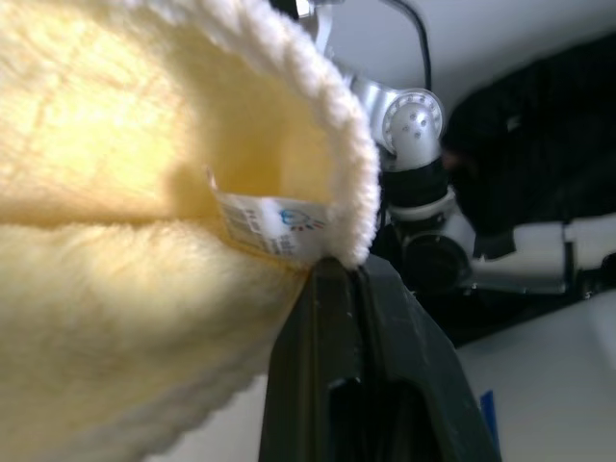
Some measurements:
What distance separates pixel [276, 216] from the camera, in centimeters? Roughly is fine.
That's 8cm.
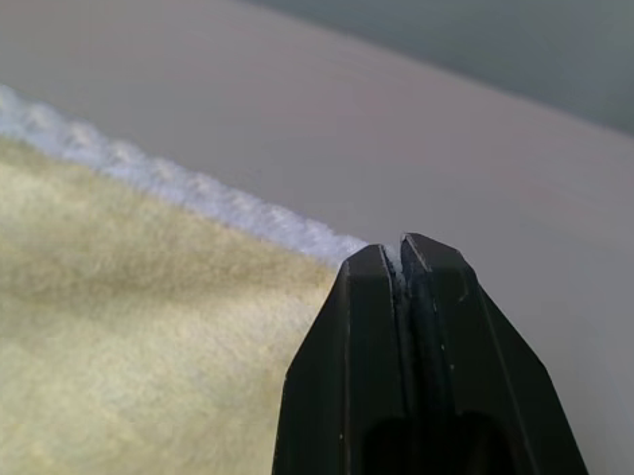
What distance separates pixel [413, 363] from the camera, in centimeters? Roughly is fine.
That's 7cm.
